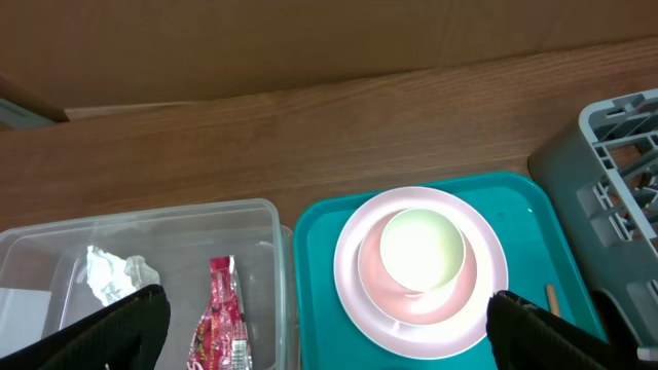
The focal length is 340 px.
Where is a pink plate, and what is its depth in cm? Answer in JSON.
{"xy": [424, 342], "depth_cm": 34.4}
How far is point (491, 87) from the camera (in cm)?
47.0
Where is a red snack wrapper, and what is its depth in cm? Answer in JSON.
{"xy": [220, 350], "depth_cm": 35.7}
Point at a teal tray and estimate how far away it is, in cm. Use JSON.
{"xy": [506, 196], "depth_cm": 40.2}
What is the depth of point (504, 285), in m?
0.347
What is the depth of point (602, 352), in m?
0.061
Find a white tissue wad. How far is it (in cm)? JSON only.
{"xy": [117, 276], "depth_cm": 36.0}
